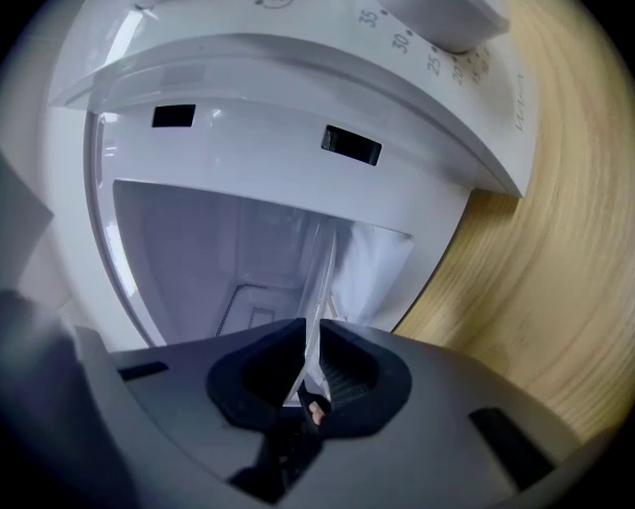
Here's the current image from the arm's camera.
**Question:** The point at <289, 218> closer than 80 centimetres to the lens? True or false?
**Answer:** True.

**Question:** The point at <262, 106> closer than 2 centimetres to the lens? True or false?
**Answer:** False.

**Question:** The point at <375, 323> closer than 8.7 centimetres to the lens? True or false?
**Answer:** False.

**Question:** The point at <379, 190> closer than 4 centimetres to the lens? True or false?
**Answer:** False.

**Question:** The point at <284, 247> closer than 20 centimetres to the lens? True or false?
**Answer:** False.

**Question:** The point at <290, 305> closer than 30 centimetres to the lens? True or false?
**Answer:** False.

